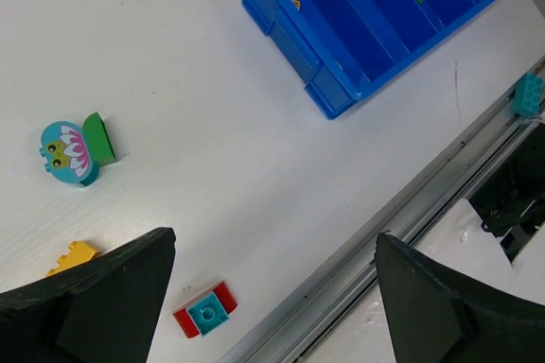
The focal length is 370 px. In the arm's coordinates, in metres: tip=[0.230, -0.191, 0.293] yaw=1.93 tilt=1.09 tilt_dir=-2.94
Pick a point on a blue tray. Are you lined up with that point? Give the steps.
Blue tray: at (347, 43)
Spot straight below the gripper: (210, 255)
Offset right in the picture ≈ 0.162 m
Offset up in the picture ≈ 0.274 m
Picture right, in the arm's axes = (cos(yaw), sin(yaw)) = (cos(1.93), sin(1.93)) = (-0.352, 0.936)
Picture up, in the arm's axes = (-sin(yaw), cos(yaw)) = (-0.936, -0.352)
Move = offset right × picture right + offset up × picture up = 0.162 × (-0.352, 0.936) + 0.274 × (-0.936, -0.352) = (-0.313, 0.055) m
New position = tip + move = (0.230, -0.191) + (-0.313, 0.055) = (-0.083, -0.136) m
Length of the move = √((-0.313)² + 0.055²) = 0.318 m
Lined up (within 0.02 m)? 0.318 ≥ 0.02, so no
